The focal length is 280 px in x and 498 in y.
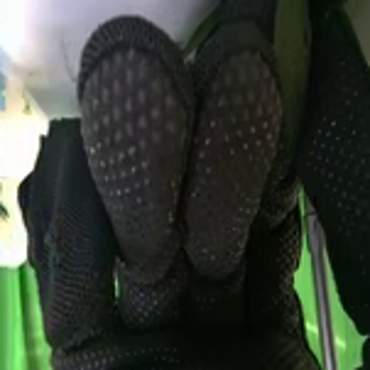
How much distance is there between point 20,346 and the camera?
1.09 m

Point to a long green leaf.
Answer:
(293,35)

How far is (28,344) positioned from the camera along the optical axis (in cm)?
109.8

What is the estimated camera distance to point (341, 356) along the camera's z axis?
1.11 m

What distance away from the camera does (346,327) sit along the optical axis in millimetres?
1125
